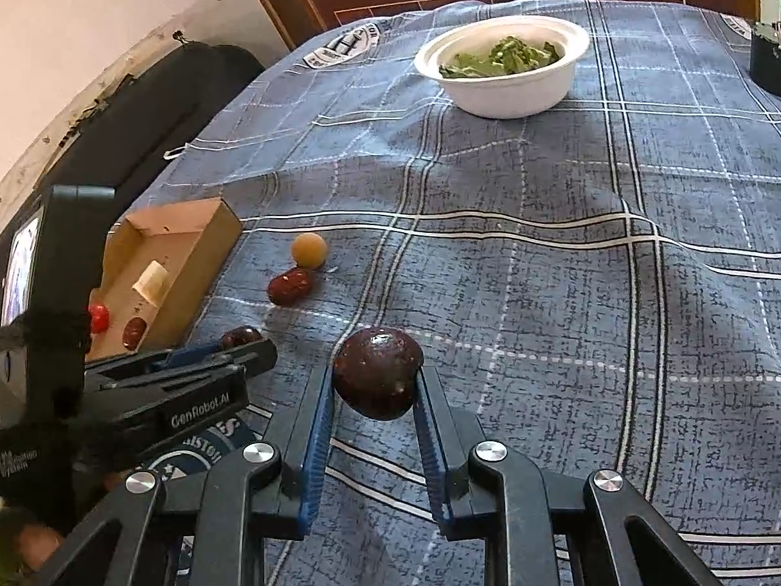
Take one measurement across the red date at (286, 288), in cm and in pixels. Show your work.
Actual size ≈ 3.3 cm
Edge pixels: (268, 298), (312, 276)
Size in the image = √((312 - 268)² + (298 - 276)²) = 49 px
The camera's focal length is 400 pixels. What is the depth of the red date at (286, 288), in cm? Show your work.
Distance = focal length × actual size / size in the image = 400 × 3.3 / 49 = 26.9 cm
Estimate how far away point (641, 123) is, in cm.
23.4
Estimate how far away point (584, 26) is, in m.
0.344
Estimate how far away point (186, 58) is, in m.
1.123
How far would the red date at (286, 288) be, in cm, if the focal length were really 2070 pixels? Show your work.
Distance = focal length × actual size / size in the image = 2070 × 3.3 / 49 = 139.4 cm
